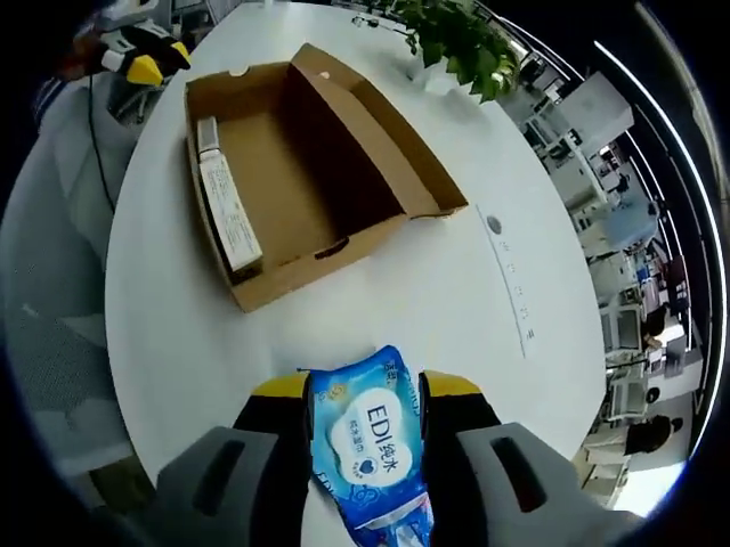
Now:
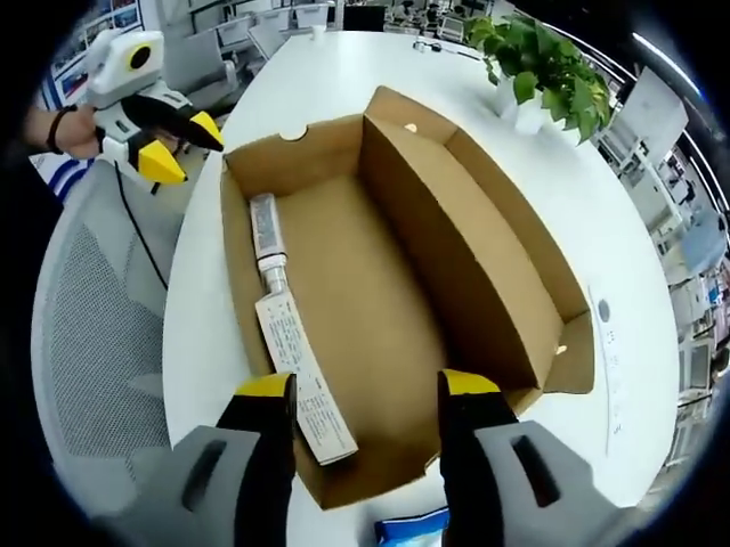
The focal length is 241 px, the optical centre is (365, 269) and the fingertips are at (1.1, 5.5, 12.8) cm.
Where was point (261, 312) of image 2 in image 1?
[203, 167]
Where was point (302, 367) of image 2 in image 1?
[227, 196]
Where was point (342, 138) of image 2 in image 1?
[272, 78]
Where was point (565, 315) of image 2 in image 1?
[441, 202]
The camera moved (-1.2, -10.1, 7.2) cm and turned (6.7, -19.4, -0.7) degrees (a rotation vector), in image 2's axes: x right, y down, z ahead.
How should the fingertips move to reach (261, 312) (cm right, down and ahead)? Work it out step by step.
Match in image 1: (203, 167)
Lens distortion: too large to triangulate
Estimated depth ≈ 15.0 cm
Right of the camera ≈ -7.0 cm
Down from the camera ≈ 2.9 cm
Offset = (right, down, depth) − fingertips = (-7.0, 2.9, 15.0) − (1.1, 5.5, 12.8) = (-8.1, -2.6, 2.2) cm
Would the fingertips close on that exact spot? no
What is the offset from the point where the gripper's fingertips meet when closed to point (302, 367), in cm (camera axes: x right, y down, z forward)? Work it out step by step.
Match in image 1: (227, 196)
Lens distortion: too large to triangulate
Estimated depth ≈ 13.7 cm
Right of the camera ≈ -3.9 cm
Down from the camera ≈ 6.1 cm
Offset = (right, down, depth) − fingertips = (-3.9, 6.1, 13.7) − (1.1, 5.5, 12.8) = (-5.0, 0.6, 0.9) cm
Would the fingertips close on that exact spot? no
